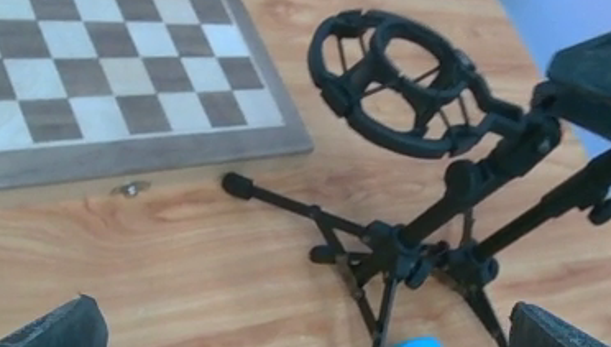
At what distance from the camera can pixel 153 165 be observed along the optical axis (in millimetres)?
444

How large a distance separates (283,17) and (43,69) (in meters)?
0.258

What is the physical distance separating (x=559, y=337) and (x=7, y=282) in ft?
1.093

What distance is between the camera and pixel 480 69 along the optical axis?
2.565 feet

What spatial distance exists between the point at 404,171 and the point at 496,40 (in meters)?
0.306

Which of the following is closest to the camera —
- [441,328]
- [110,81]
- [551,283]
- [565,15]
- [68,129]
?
[68,129]

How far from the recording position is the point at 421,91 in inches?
13.24

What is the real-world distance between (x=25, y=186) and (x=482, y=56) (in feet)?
1.809

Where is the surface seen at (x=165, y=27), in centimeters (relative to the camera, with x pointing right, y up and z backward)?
(-10.0, 10.3, -51.6)

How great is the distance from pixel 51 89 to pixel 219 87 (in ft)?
0.398

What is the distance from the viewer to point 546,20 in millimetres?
934

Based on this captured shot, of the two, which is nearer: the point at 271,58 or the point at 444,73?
the point at 444,73

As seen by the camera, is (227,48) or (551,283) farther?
(551,283)

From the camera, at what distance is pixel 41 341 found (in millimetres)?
115

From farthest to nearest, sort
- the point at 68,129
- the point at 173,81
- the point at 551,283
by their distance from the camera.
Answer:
the point at 551,283 > the point at 173,81 > the point at 68,129

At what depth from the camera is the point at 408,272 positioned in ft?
1.483

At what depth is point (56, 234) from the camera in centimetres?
41.1

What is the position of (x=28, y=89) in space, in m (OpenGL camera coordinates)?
(-0.163, 0.049, -0.425)

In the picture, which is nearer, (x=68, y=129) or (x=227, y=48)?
(x=68, y=129)

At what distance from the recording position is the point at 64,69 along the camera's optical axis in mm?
447

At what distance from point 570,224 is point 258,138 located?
373 millimetres

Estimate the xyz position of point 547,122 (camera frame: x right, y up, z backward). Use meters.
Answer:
(0.127, 0.026, -0.376)

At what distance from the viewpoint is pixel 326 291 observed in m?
0.493
